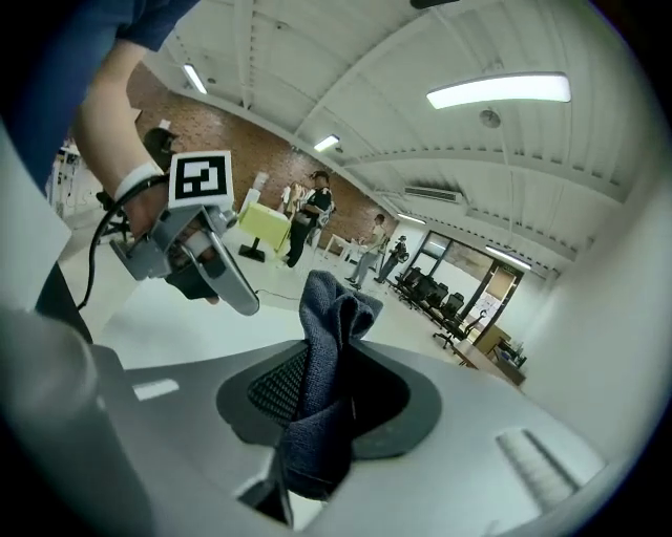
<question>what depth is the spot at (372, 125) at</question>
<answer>228 cm</answer>
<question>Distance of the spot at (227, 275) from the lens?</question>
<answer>15 cm</answer>
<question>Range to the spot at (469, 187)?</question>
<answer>230 cm</answer>
